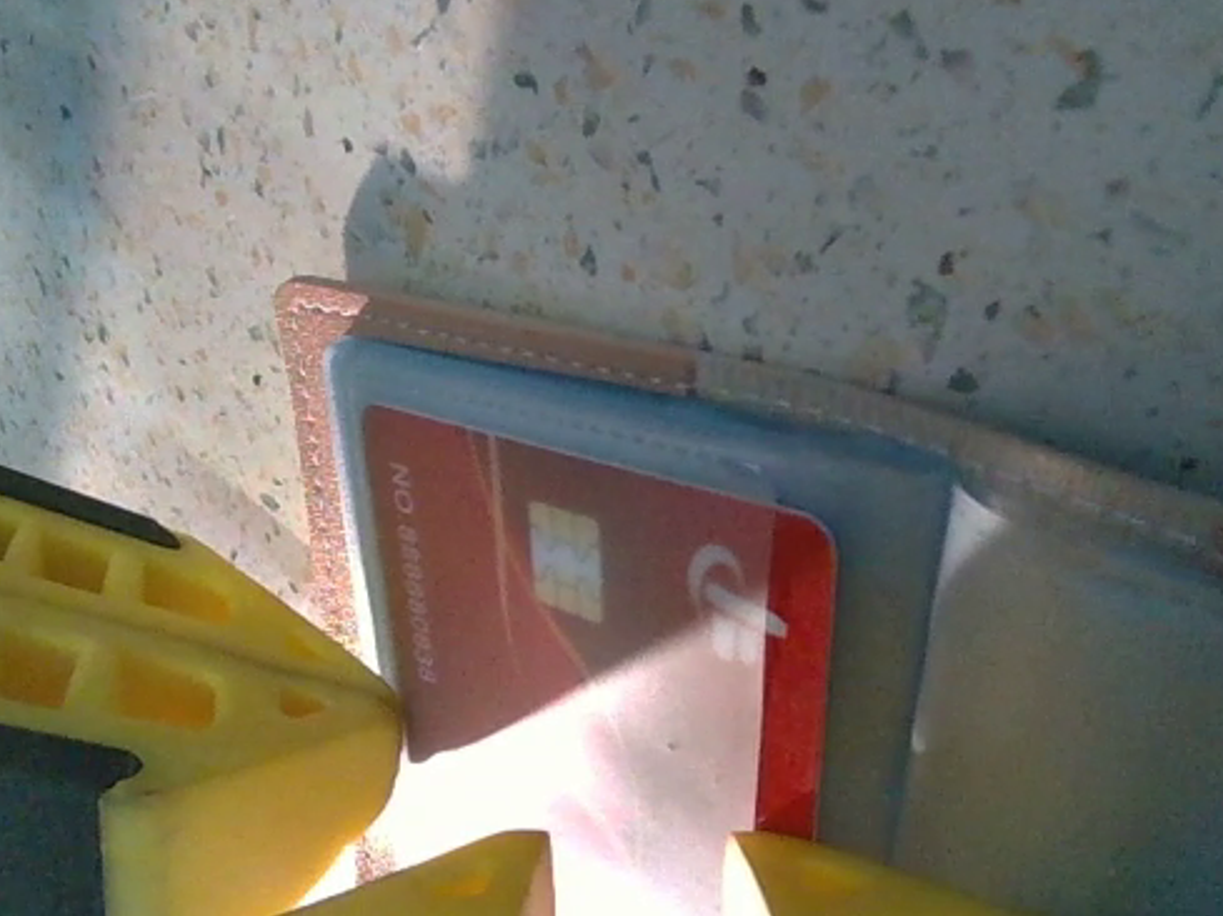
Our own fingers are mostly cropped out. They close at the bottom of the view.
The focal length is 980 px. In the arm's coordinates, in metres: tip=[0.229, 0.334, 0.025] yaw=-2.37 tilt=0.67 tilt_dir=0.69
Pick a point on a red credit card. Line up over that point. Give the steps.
Red credit card: at (553, 584)
Spot straight below the gripper: (677, 847)
Error right in the picture ≈ -0.013 m
Error up in the picture ≈ 0.025 m
Picture right, in the arm's axes = (cos(yaw), sin(yaw)) = (cos(-2.37), sin(-2.37)) = (-0.717, -0.697)
Picture up, in the arm's axes = (-sin(yaw), cos(yaw)) = (0.697, -0.717)
Move = error right × picture right + error up × picture up = -0.013 × (-0.717, -0.697) + 0.025 × (0.697, -0.717) = (0.027, -0.009) m
Goal = tip + move = (0.229, 0.334) + (0.027, -0.009) = (0.256, 0.325) m
Length of the move = √(0.027² + (-0.009)²) = 0.028 m
Already lined up (within 0.02 m)? 0.028 ≥ 0.02, so no
